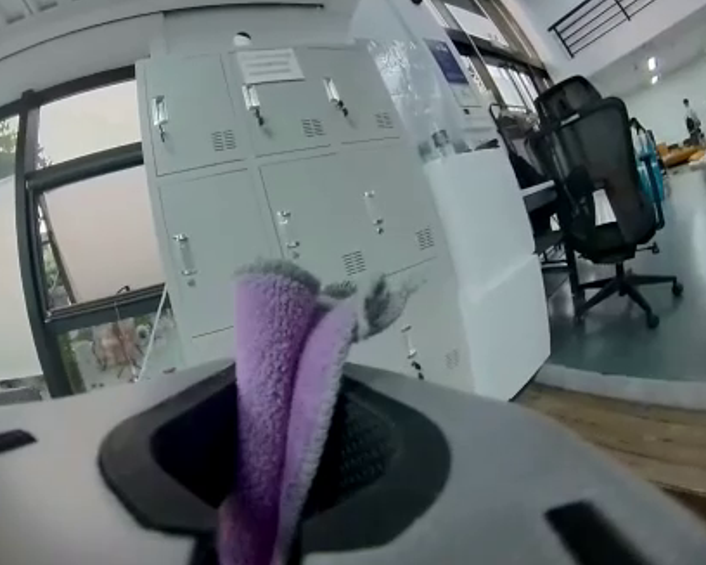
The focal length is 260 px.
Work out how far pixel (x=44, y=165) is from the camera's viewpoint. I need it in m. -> 0.749 metres
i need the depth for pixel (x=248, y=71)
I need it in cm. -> 63.8 centimetres
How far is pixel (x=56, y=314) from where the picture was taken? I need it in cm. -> 84.9 centimetres
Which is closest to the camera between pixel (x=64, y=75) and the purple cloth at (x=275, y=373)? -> the purple cloth at (x=275, y=373)
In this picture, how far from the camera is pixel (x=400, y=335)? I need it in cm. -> 91.1 centimetres
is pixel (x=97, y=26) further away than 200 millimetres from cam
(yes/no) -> yes
